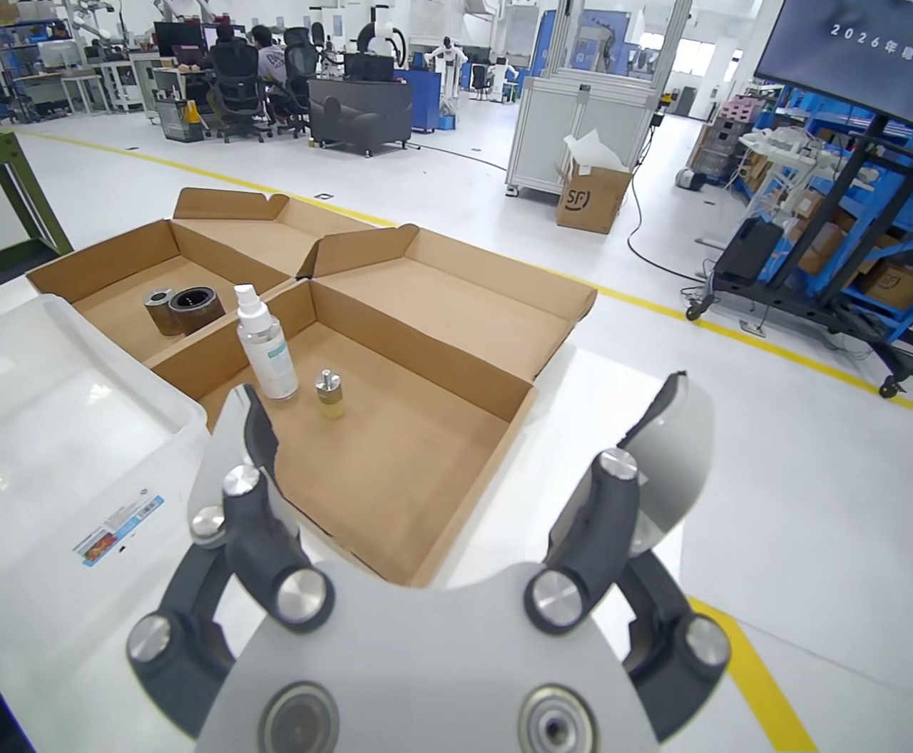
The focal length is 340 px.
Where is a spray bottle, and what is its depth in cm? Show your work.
Pixel: (265, 351)
Endpoints: (243, 349), (283, 335)
Size in the image = √((283 − 243)² + (349 − 335)²) = 42 px
Real size ≈ 4.0 cm
Distance from the camera = focal length × real size / size in the image = 340 × 4.0 / 42 = 32.4 cm
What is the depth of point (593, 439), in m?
0.375
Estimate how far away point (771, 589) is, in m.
0.767
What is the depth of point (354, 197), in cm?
242.1
